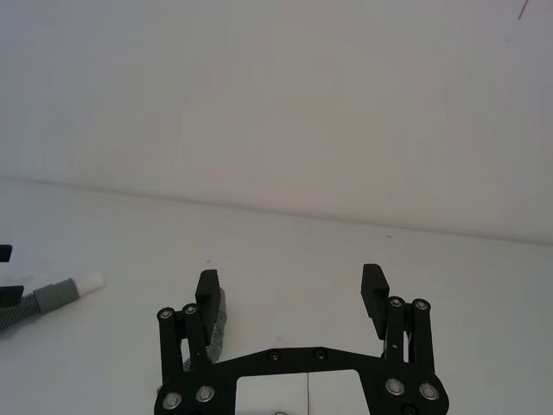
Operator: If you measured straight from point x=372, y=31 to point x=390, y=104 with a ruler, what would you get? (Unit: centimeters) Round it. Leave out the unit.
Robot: 10
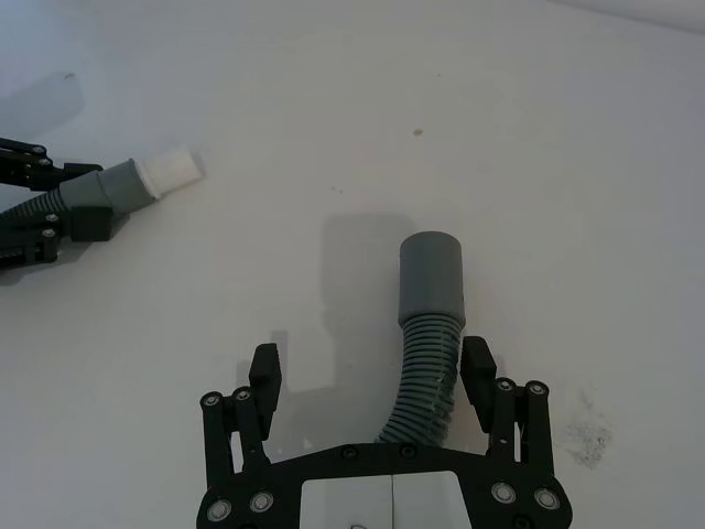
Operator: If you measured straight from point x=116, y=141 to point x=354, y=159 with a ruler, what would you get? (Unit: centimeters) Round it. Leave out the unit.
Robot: 16
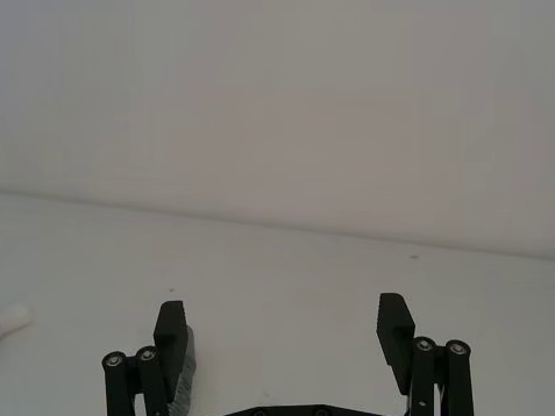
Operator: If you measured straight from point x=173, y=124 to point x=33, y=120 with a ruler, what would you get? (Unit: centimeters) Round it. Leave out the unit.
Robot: 20
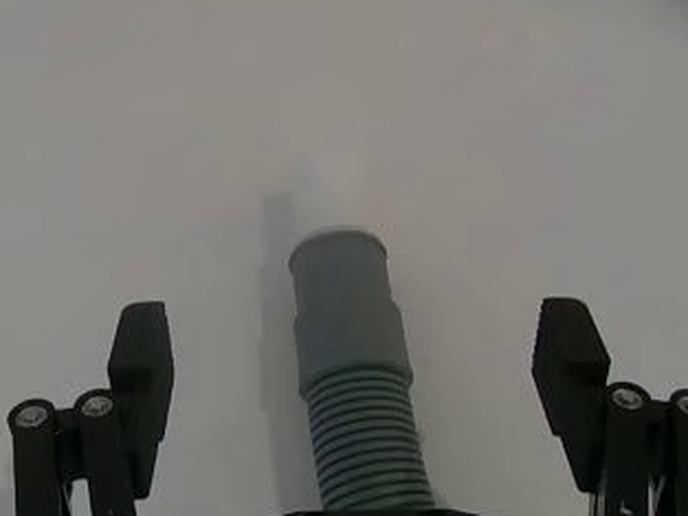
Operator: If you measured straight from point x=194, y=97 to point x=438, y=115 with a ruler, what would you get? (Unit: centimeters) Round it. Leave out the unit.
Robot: 8
